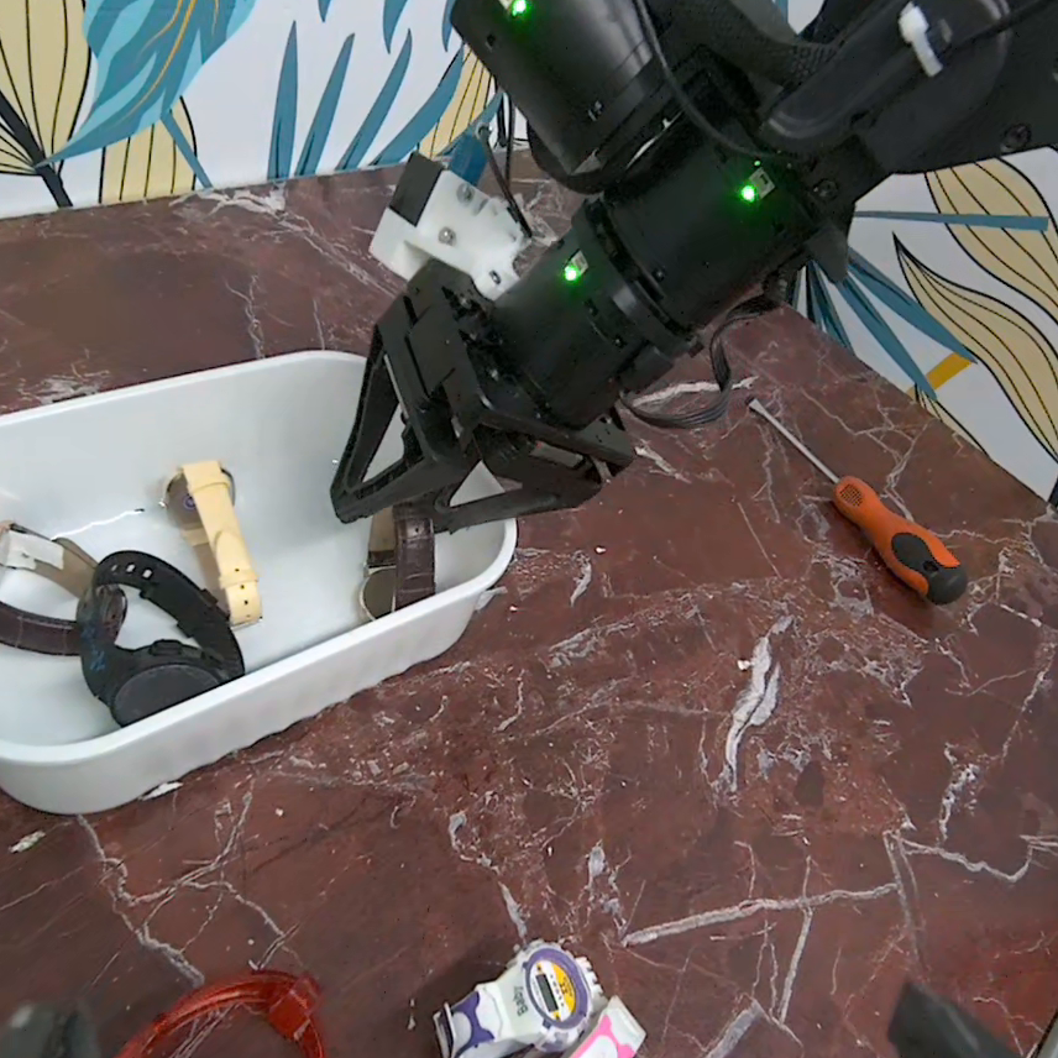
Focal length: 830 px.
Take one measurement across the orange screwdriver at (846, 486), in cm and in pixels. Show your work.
True span ≈ 18.2 cm
Endpoints: (775, 415), (957, 598)
Span in pixels = √((957 − 775)² + (598 − 415)²) = 258 px
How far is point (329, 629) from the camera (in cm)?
40.4
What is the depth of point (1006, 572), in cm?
57.1
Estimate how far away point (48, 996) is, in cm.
28.6
